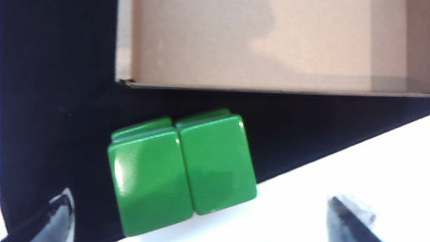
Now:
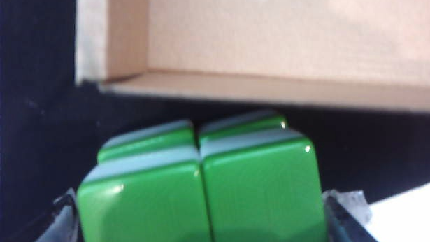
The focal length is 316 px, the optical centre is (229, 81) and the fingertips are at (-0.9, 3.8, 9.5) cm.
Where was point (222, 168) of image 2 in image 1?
[191, 132]
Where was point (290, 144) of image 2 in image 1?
[230, 117]
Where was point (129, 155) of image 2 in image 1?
[135, 133]
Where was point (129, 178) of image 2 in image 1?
[137, 140]
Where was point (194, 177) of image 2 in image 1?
[175, 138]
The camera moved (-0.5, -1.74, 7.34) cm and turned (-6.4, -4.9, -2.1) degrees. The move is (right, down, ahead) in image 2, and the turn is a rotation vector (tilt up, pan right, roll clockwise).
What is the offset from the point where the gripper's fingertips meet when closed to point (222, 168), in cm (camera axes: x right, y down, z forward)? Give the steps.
Same point in image 1: (191, 132)
Lens distortion: small
Without the rotation = (191, 132) rotated by (6.4, 4.9, 2.1) degrees = (217, 95)
Shift in y = 95 - 168 = -73 px
Pixels from centre = 95 - 81 = 14 px
Depth = (focal length · move down - pixels from centre · move ahead) / shift = (316 · (-1.74) - 14 · 7.34) / (-73) = (-549.84 - 102.76) / (-73) = -652.6 / (-73) = 8.9 cm
Right of the camera = (x - centre x) · depth / focal length = (222 - 229) · 8.9 / 316 = -0.2 cm
Down from the camera = (y - centre y) · depth / focal length = (168 - 81) · 8.9 / 316 = 2.5 cm
From the fingertips = (right, down, depth) - fingertips = (-0.2, 2.5, 8.9) - (-0.9, 3.8, 9.5) = (0.7, -1.3, -0.6) cm
If I closed now, would that point be between the fingertips? maybe
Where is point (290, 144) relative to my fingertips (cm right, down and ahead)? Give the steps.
Same point in image 1: (230, 117)
Lens distortion: small
Without the rotation = (230, 117) rotated by (6.4, 4.9, 2.1) degrees = (256, 82)
Shift in y = 82 - 144 = -62 px
Pixels from centre = 82 - 81 = 1 px
Depth = (focal length · move down - pixels from centre · move ahead) / shift = (316 · (-1.74) - 1 · 7.34) / (-62) = (-549.84 - 7.34) / (-62) = -557.18 / (-62) = 9.0 cm
Right of the camera = (x - centre x) · depth / focal length = (290 - 229) · 9.0 / 316 = 1.7 cm
Down from the camera = (y - centre y) · depth / focal length = (144 - 81) · 9.0 / 316 = 1.8 cm
From the fingertips = (right, down, depth) - fingertips = (1.7, 1.8, 9.0) - (-0.9, 3.8, 9.5) = (2.6, -2.0, -0.5) cm
If I closed now, would that point be between the fingertips? no
